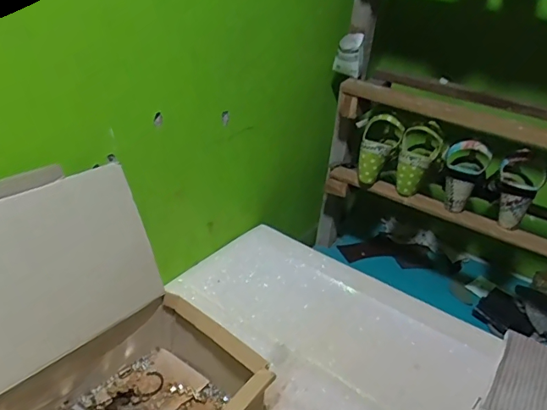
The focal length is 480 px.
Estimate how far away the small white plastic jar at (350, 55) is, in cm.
98.5
